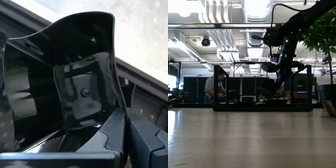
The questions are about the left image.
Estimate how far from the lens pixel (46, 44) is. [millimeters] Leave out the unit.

130

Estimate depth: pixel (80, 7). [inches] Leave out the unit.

47

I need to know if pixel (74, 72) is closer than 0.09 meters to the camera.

No.

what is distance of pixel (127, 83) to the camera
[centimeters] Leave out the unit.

18

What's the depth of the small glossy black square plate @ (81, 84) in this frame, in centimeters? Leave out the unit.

14

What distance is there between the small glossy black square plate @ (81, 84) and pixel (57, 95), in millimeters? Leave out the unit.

24

